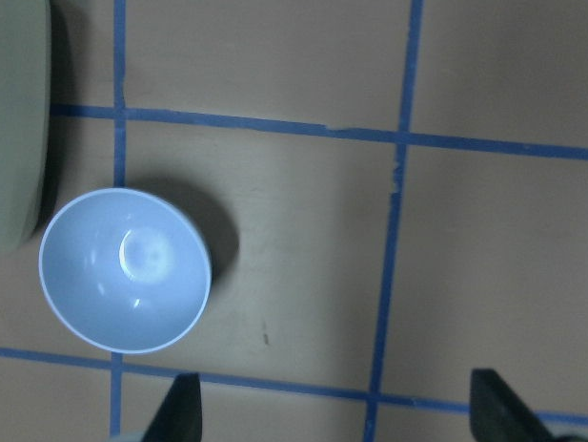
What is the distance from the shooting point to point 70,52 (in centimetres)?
37.2

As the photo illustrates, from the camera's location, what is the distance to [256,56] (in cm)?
36.4

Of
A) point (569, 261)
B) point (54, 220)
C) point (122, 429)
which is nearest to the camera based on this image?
point (54, 220)

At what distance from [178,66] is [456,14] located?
0.748ft

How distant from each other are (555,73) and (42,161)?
1.386 feet

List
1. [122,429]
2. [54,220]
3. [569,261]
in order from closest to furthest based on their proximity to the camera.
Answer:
[54,220] < [569,261] < [122,429]

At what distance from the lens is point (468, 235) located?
0.38 metres

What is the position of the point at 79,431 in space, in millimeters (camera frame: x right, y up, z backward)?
(-210, -206, -432)

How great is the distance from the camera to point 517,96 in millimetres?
357

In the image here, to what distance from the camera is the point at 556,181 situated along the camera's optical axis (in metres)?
0.37

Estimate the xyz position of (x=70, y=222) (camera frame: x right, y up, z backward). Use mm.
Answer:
(-178, -2, -354)

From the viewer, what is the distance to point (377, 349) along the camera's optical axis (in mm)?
398

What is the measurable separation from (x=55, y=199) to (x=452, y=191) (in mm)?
346

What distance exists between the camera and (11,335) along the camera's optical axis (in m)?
0.42

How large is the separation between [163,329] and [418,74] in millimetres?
297

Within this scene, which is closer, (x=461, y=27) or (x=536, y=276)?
(x=461, y=27)

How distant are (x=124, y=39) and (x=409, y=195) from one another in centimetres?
27.1

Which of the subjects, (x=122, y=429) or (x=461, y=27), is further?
(x=122, y=429)

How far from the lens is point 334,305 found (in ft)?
1.29

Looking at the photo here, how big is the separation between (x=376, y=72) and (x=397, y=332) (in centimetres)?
22.5

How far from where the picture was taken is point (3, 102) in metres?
0.31

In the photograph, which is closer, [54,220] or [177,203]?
[54,220]

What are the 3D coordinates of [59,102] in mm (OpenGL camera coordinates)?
(-200, 101, -379)
